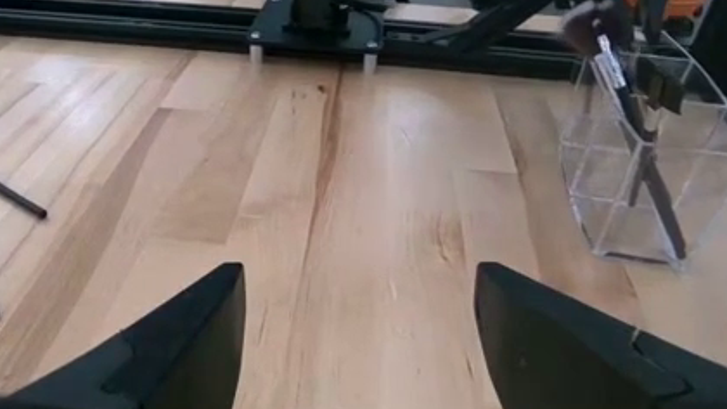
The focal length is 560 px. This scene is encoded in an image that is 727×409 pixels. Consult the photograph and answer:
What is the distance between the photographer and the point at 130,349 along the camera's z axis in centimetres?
6.9

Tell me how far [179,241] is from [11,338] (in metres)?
0.098

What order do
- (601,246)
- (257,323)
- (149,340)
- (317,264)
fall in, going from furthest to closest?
1. (601,246)
2. (317,264)
3. (257,323)
4. (149,340)

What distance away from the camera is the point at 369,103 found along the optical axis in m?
0.468

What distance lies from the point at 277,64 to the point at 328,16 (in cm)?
6.3

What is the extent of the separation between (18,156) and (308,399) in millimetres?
270

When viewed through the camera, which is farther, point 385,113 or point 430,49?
point 430,49

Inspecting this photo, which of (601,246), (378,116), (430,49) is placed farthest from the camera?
(430,49)

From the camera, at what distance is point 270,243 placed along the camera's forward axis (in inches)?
12.67

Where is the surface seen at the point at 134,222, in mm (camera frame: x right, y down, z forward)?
(-137, 11, 323)

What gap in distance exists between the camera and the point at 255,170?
0.377 m

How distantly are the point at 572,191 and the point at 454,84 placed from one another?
0.541 feet

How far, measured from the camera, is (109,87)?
44.9cm

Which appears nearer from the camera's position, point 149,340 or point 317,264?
point 149,340

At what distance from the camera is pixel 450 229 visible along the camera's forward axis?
0.348 meters

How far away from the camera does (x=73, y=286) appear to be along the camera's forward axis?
28.0 cm

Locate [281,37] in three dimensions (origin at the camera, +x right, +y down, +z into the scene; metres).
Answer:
(-0.075, -0.152, 0.502)

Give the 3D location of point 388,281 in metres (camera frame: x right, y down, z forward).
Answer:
(0.013, 0.042, 0.308)

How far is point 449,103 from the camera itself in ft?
1.576

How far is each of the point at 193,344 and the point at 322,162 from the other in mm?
323

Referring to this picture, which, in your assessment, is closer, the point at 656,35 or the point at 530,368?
the point at 530,368

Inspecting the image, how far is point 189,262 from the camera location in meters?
0.302

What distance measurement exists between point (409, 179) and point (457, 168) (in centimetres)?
3.9
